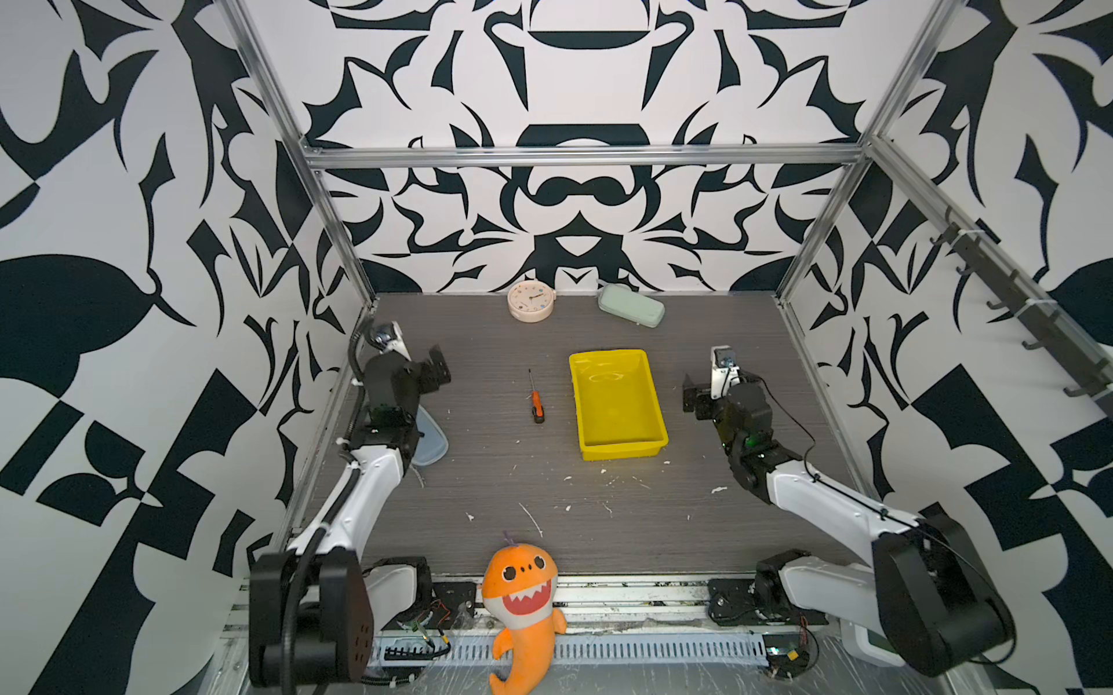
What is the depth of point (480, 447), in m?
0.94
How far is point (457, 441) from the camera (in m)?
0.94
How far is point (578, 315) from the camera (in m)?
1.20
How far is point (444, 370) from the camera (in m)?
0.80
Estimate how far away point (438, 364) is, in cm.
78.9
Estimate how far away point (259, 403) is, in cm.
84.2
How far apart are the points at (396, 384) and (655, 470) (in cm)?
56.1
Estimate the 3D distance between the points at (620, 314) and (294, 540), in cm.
89.4
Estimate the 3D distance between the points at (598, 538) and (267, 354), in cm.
73.7
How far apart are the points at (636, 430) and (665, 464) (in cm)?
9.5
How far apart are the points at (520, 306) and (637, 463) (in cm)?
50.8
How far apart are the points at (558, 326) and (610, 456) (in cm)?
40.8
